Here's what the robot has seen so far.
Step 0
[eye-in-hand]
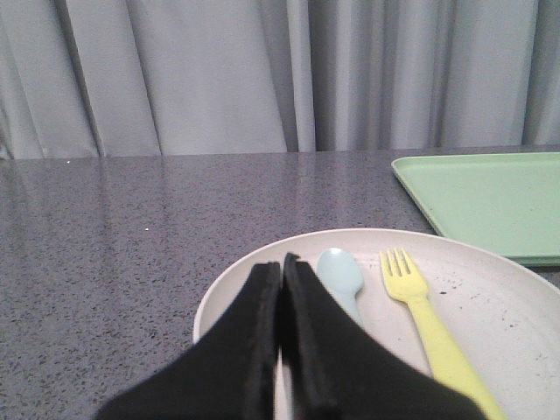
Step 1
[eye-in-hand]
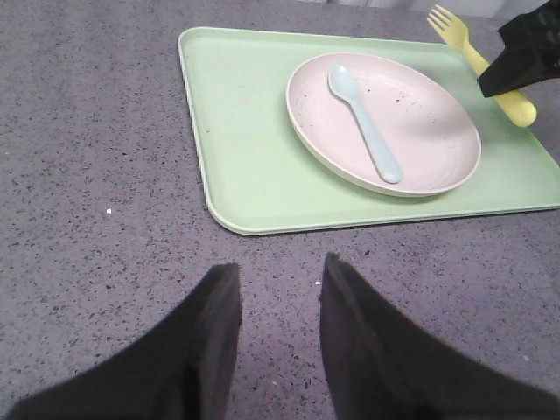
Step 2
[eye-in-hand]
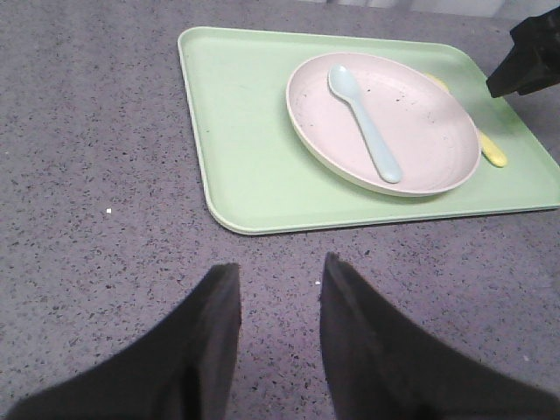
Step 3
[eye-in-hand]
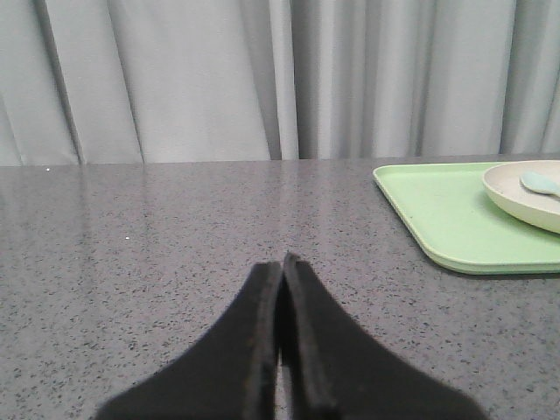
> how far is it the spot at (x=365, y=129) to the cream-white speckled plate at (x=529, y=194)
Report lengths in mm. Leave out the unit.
276
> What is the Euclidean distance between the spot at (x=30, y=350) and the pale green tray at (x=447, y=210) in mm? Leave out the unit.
376
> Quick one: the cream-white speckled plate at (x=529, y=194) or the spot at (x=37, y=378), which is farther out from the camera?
cream-white speckled plate at (x=529, y=194)
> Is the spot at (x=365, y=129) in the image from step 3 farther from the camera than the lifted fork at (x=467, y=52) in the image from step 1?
yes
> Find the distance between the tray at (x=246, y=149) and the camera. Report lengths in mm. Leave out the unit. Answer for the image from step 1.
387
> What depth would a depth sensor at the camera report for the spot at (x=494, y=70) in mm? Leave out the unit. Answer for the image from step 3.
627
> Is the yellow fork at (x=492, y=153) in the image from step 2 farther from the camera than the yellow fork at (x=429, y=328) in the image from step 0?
yes
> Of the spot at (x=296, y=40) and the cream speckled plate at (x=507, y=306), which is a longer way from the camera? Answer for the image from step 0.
spot at (x=296, y=40)
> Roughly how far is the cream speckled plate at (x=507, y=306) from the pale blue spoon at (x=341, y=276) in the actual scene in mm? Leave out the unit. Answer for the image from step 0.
101
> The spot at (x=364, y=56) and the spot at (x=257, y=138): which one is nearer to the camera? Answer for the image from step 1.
spot at (x=257, y=138)
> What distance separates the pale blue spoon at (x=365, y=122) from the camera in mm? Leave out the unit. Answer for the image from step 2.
430
